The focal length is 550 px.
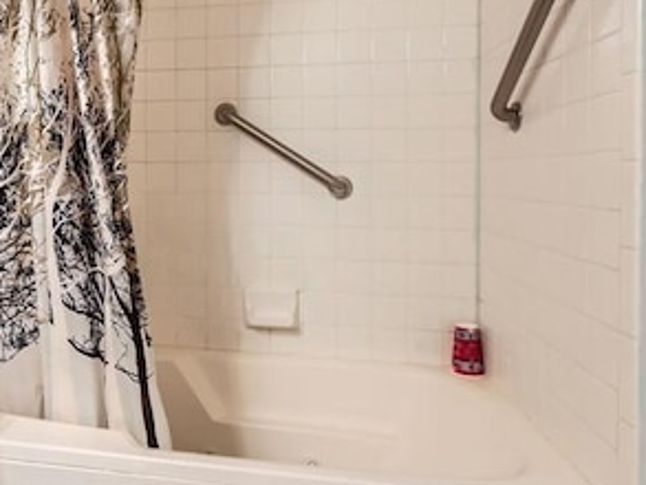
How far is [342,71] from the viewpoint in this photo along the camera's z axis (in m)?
1.84

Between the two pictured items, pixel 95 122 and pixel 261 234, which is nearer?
pixel 95 122

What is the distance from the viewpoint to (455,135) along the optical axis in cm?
188

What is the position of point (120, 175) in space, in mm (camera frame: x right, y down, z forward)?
(-441, -145, 1124)

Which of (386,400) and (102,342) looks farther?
(386,400)

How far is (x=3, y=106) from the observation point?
106 cm

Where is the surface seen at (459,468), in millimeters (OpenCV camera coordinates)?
(316, 575, 1633)

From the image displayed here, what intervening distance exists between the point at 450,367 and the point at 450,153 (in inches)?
26.1

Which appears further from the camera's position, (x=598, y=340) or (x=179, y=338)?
(x=179, y=338)

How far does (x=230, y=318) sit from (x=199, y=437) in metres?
0.39

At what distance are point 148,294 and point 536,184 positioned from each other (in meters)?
1.22

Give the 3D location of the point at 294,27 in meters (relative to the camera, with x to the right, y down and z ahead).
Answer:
(-0.11, -0.71, 1.82)

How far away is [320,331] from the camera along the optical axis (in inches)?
75.8

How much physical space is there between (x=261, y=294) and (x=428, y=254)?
21.4 inches

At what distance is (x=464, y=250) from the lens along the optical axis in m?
1.92

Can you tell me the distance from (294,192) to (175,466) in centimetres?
102

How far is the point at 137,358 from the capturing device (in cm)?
120

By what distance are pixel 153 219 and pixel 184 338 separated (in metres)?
0.43

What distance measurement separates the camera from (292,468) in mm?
1120

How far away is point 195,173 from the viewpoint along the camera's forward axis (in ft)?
6.08

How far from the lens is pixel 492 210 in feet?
5.87
